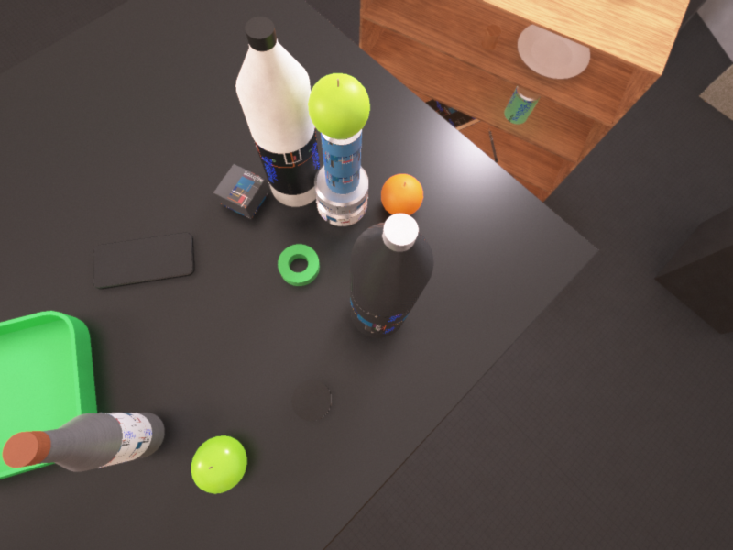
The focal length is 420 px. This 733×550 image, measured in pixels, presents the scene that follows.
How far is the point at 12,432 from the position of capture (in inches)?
22.88

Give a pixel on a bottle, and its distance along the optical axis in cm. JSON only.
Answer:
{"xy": [278, 115], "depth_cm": 49.0}

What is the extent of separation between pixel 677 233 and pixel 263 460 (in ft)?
6.410

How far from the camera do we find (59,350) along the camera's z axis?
61.8 cm

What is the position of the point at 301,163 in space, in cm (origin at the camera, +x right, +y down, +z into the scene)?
(-9.3, -16.0, 59.7)

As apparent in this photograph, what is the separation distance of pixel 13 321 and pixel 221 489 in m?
0.387

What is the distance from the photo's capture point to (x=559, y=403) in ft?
5.062

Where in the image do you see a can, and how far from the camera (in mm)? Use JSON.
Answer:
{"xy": [342, 162], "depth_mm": 554}

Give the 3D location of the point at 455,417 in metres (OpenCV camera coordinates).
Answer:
(0.326, 0.519, 1.513)

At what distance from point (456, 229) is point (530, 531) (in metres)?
1.245

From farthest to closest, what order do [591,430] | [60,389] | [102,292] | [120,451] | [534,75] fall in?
[591,430]
[534,75]
[102,292]
[60,389]
[120,451]

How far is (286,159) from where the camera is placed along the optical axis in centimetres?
57.5

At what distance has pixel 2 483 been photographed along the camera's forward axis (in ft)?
1.850

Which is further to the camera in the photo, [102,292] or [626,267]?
[626,267]

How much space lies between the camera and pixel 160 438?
1.902 feet

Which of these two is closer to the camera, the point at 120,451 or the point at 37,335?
the point at 120,451

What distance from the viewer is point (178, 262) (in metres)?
0.662

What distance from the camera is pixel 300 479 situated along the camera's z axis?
1.901 feet

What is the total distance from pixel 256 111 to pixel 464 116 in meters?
1.141
